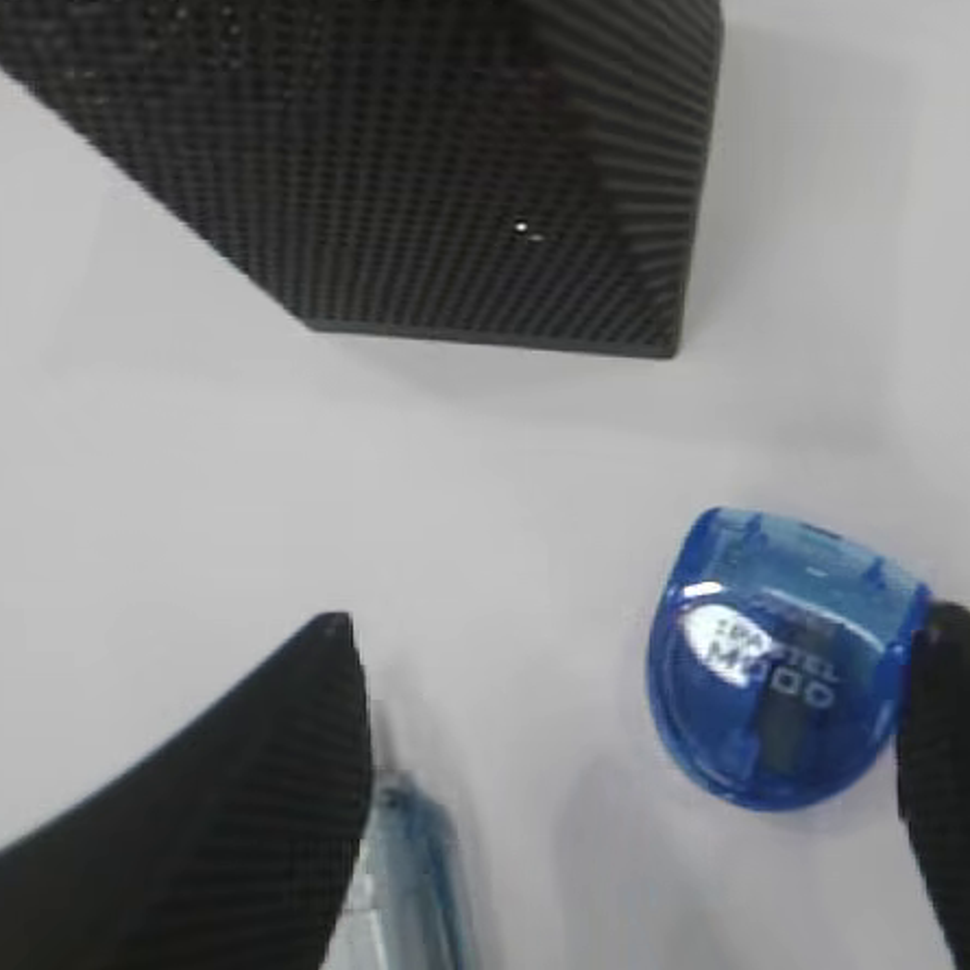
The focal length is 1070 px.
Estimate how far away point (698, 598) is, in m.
0.155
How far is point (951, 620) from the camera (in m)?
0.114
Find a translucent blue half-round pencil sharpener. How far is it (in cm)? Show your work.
Location: (781, 659)
Edge pixels: (738, 806), (813, 526)
Apparent size = √((813 − 738)² + (806 − 526)²) = 290 px
Physical size ≈ 4.1 cm
Depth = focal length × physical size / apparent size = 1070 × 4.1 / 290 = 15.1 cm
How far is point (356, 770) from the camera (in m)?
0.113
